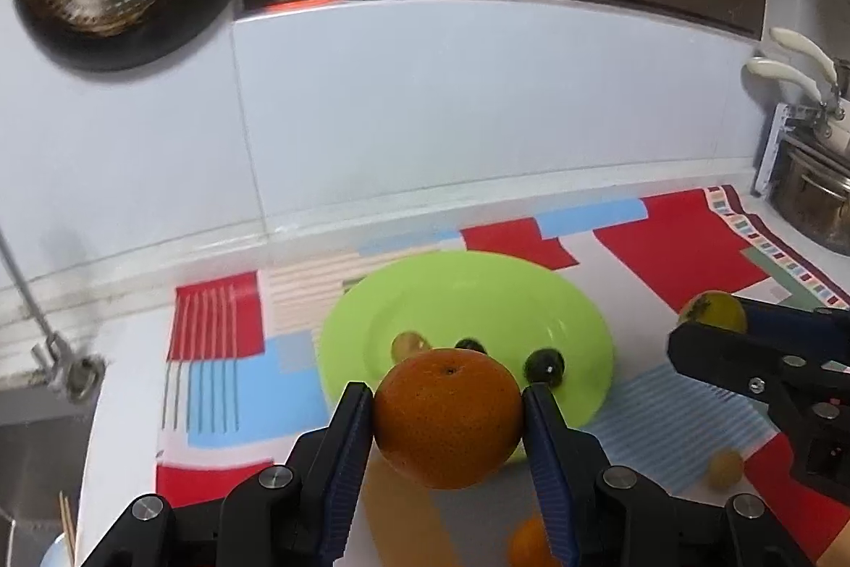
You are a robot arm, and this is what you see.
From the image, the width of the orange @ 449,415 is estimated at 38 mm.
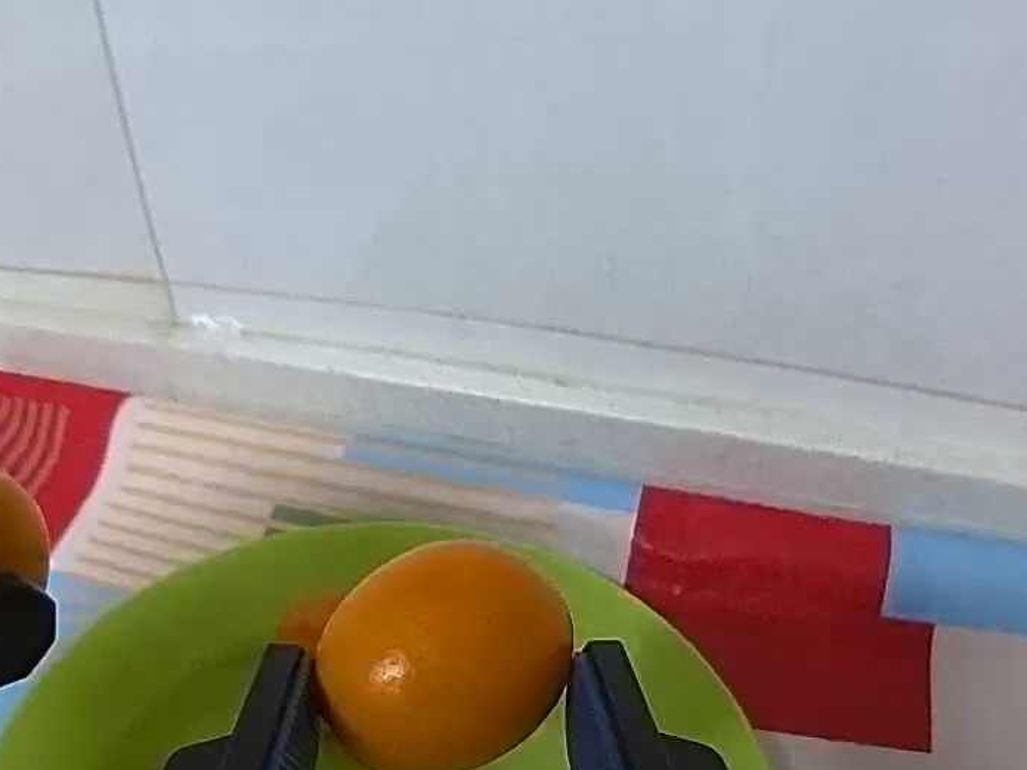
From the image, the width of the bigger orange @ 441,662 is estimated at 33 mm.
